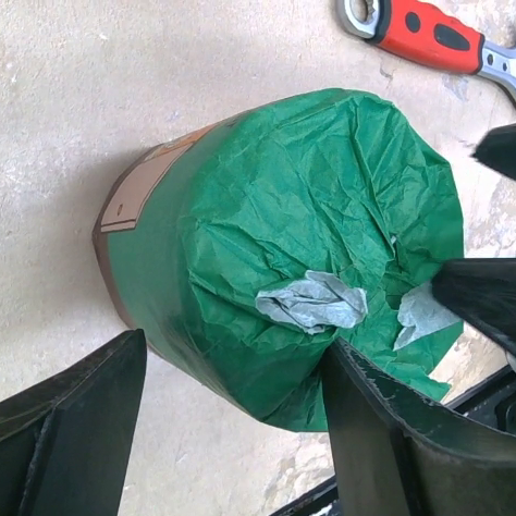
Identify whether the red-handled wrench is left or right of the gripper in the image.
Answer:
right
Tell me the along-axis distance from the gripper's tips to the red-handled wrench.
Answer:
approximately 0.226 m
